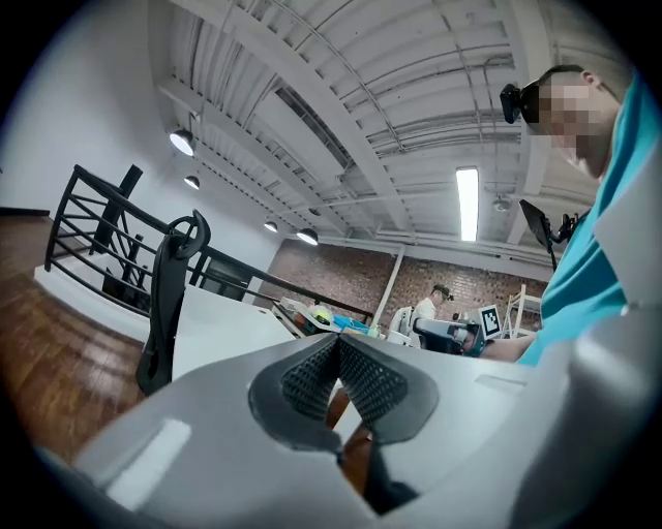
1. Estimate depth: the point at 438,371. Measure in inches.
The camera is 2.2 in from the point at 438,371.
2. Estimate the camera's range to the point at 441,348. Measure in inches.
Maybe 9.4 in.
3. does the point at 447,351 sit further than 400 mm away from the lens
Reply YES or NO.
NO
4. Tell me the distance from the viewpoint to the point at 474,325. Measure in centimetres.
Estimated at 22.7 cm.
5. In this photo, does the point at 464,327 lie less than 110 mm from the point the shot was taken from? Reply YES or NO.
NO
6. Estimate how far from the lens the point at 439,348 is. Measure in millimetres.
About 240 mm.
